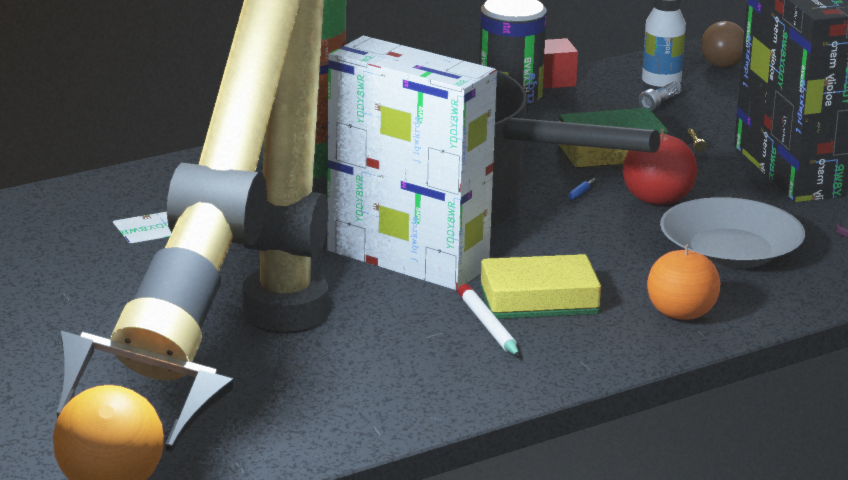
Is the bolt near (658,95) or the marker the nearer one? -> The marker, it seems.
When you look at this photo, can you tell me which of the two, the ball or the box near (410,160), is positioned farther away from the camera that took it? -> It would be the ball.
Does the box near (410,160) measure wider than 0.11 m across? -> yep
